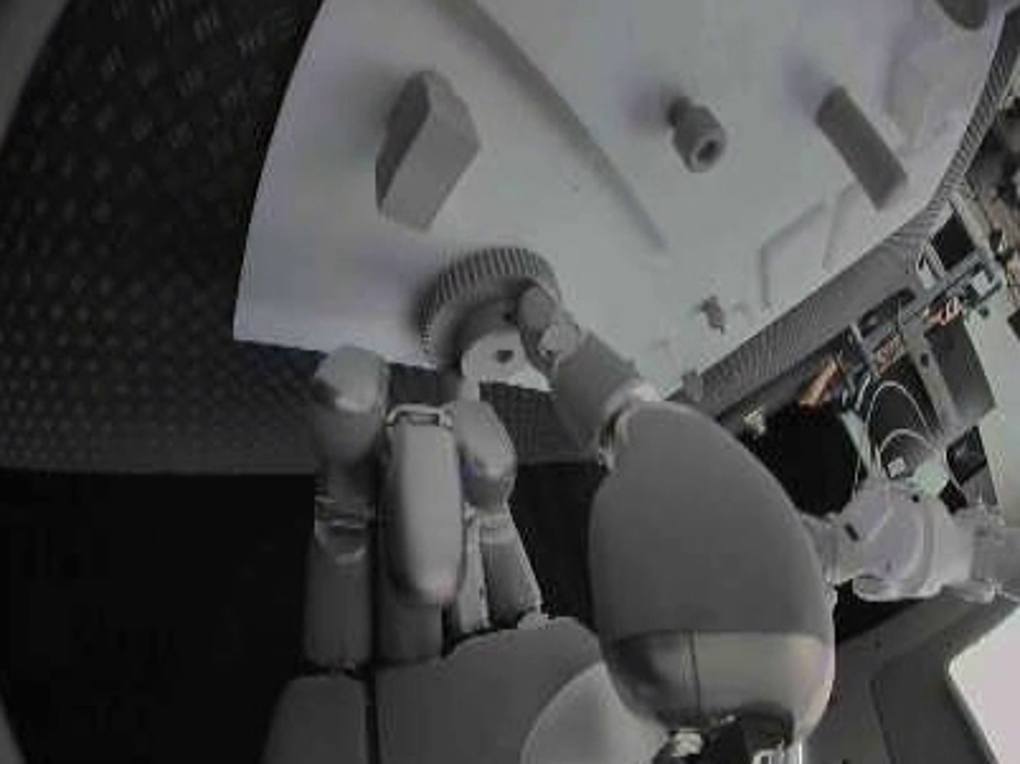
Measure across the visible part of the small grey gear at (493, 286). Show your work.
Physical size ≈ 4.8 cm
Edge pixels: (422, 335), (537, 257)
Size in the image = √((537 - 422)² + (335 - 257)²) = 139 px
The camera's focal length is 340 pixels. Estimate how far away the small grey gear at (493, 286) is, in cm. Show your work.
Depth = focal length · physical size / size in the image = 340 · 4.8 / 139 = 11.7 cm
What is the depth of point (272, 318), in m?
0.095
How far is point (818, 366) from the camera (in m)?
1.121
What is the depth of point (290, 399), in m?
0.137
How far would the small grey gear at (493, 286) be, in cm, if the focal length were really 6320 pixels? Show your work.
Depth = focal length · physical size / size in the image = 6320 · 4.8 / 139 = 218.2 cm
